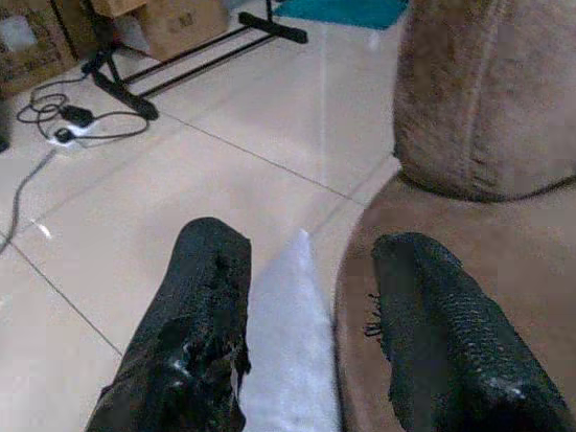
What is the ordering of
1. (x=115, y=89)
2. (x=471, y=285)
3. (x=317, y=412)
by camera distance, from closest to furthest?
1. (x=471, y=285)
2. (x=317, y=412)
3. (x=115, y=89)

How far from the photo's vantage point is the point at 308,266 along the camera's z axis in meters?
0.383

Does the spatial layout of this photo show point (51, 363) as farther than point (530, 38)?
Yes

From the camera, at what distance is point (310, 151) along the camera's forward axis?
1023mm

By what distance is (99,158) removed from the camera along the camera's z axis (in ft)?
3.536

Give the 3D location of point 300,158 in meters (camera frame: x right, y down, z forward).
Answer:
(0.031, -0.136, 1.008)

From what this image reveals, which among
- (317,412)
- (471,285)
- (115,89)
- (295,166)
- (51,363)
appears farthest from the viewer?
(115,89)

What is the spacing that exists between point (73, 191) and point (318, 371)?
881 mm

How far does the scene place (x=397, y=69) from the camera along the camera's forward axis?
1.190 feet

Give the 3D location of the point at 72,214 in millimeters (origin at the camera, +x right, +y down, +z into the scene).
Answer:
(-484, -2, 944)

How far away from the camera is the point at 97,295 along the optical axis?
0.795 m

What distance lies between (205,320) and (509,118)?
1.093ft

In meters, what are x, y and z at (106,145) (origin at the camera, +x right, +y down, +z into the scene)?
(-0.481, -0.185, 1.111)

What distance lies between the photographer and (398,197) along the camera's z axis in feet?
1.380

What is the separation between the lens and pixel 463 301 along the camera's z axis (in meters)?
0.069

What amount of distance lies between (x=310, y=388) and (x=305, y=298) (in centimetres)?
7.6

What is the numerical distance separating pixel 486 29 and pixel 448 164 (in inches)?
4.32

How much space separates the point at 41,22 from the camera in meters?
1.315

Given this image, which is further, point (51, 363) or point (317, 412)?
point (51, 363)

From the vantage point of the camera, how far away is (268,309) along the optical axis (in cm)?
35.3

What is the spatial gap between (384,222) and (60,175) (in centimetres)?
92.6

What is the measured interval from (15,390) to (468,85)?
30.82 inches

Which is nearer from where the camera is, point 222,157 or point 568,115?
point 568,115
